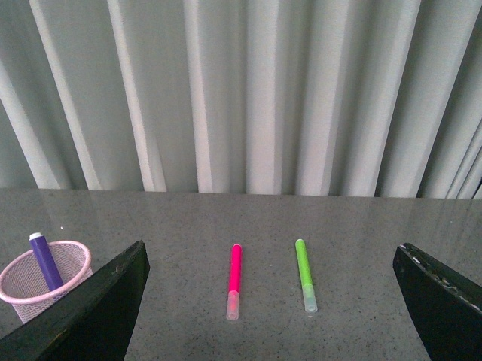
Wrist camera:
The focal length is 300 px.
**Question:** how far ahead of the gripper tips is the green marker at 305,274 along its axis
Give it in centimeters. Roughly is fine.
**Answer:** 23cm.

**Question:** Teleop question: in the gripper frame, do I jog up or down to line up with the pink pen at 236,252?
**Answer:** Down.

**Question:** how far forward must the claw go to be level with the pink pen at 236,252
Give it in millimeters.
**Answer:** 274mm.

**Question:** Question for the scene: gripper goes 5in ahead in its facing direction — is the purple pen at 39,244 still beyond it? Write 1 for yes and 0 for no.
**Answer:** 1

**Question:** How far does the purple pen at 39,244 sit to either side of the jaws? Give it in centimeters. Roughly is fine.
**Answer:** Left 24cm.

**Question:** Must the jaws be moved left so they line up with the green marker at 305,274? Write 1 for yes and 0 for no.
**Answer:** 0

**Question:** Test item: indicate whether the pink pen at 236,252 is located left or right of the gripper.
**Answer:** Left.

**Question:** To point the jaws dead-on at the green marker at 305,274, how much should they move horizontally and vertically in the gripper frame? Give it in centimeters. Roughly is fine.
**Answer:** Right 8cm, then down 26cm.

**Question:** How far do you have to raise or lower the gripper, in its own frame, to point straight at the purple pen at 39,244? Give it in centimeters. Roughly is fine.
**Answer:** Down 16cm.

